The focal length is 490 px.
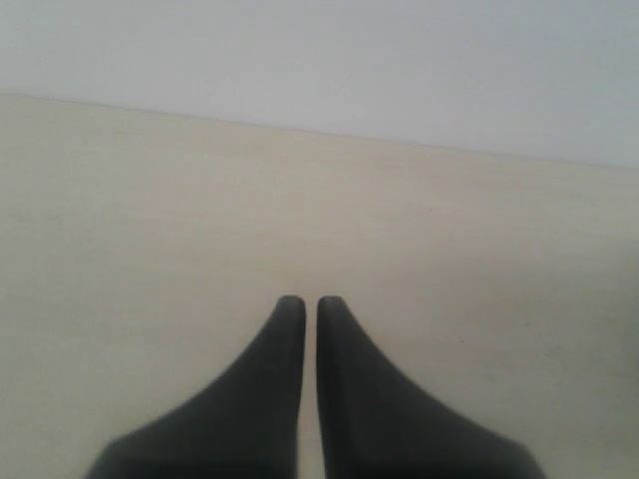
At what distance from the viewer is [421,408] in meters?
0.066

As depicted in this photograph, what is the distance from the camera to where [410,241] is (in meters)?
0.491

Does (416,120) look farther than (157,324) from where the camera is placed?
Yes

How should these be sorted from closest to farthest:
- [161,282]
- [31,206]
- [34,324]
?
1. [34,324]
2. [161,282]
3. [31,206]

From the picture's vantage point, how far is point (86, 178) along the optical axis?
0.537m

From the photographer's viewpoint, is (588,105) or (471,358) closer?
(471,358)

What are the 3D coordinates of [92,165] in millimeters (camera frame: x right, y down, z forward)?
(-255, -59, 561)

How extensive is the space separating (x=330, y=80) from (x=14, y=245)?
1.394 feet

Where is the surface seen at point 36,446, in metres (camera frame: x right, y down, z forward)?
(-0.160, 0.131, 0.283)

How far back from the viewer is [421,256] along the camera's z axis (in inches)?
18.58

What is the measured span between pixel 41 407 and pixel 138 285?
0.386 feet

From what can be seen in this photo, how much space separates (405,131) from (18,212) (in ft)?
1.596

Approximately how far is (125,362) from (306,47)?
0.461m

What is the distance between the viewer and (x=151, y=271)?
1.372ft

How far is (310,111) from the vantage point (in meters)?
0.698

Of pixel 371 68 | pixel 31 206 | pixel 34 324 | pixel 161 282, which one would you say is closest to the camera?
pixel 34 324

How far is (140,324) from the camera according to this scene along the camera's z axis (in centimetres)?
36.7

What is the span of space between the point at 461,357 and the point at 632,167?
0.514m

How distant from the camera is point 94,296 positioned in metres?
0.387

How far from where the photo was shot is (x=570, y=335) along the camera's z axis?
1.321 ft

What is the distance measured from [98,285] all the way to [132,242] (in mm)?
61

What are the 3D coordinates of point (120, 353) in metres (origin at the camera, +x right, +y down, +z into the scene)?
(-0.137, 0.095, 0.343)
